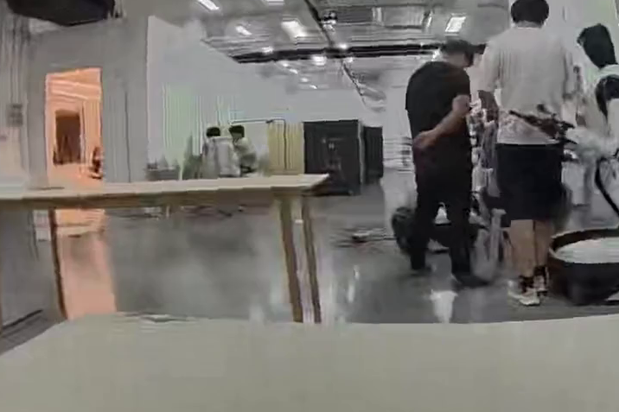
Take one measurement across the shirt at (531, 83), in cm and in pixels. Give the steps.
Physical size: about 54.7 cm
Opposite edges: (478, 82), (573, 85)
Size in pixels = sqrt((573 - 478)^2 + (85 - 82)^2) = 95 px
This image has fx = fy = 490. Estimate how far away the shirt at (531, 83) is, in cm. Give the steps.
Distance = focal length * physical size / size in pixels = 490 * 54.7 / 95 = 282.1 cm
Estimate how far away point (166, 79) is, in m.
6.98
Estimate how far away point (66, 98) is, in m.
6.87
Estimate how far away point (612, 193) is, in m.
2.53
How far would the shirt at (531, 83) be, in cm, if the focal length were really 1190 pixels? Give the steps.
Distance = focal length * physical size / size in pixels = 1190 * 54.7 / 95 = 685.2 cm
